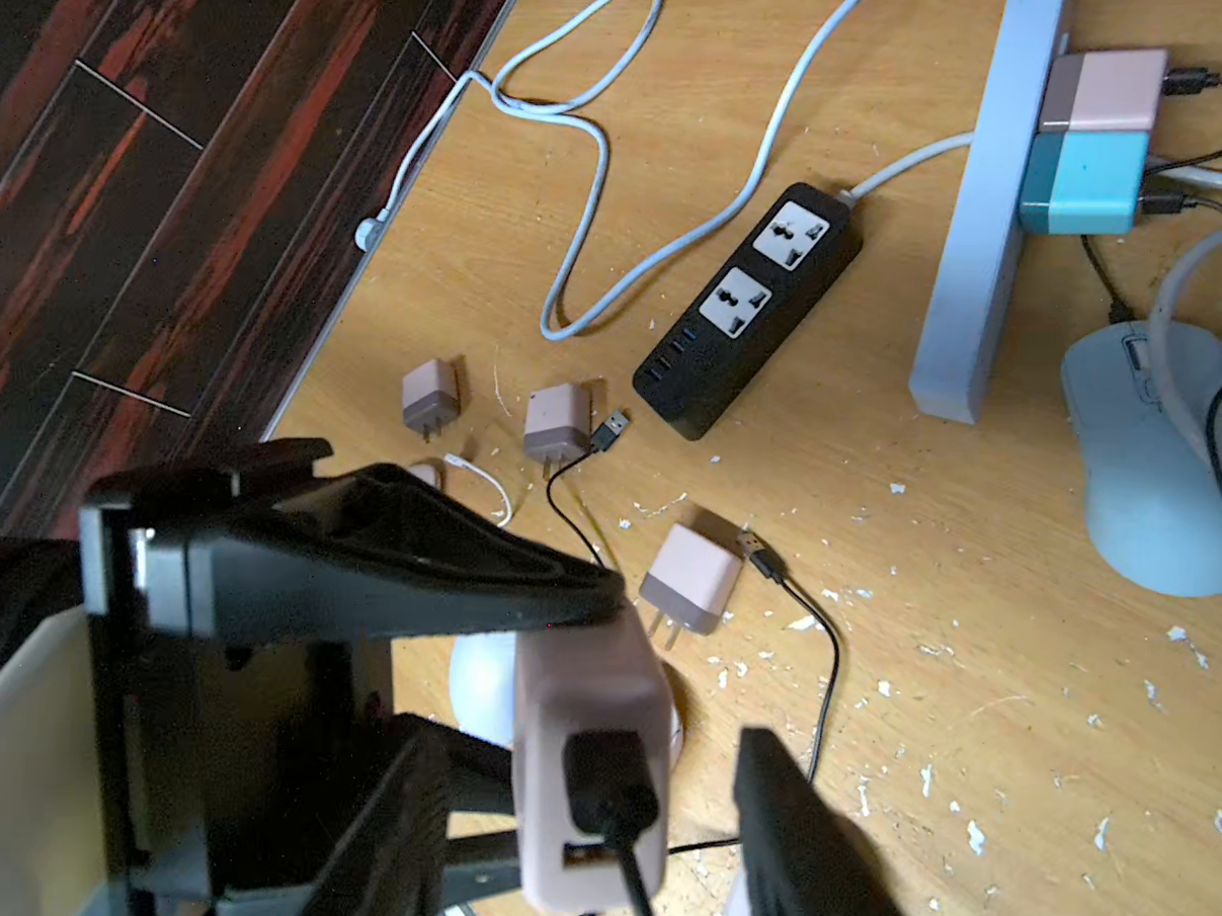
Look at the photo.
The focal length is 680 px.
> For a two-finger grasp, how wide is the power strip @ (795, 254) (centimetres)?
5.5 cm
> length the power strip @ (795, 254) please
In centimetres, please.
My estimate is 15.6 cm.
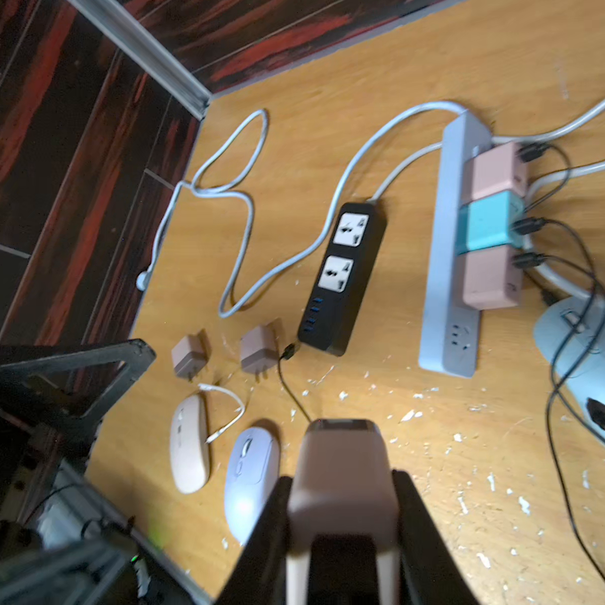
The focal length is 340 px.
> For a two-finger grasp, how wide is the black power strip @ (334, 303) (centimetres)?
5.5 cm
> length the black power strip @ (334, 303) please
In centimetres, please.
My estimate is 15.7 cm.
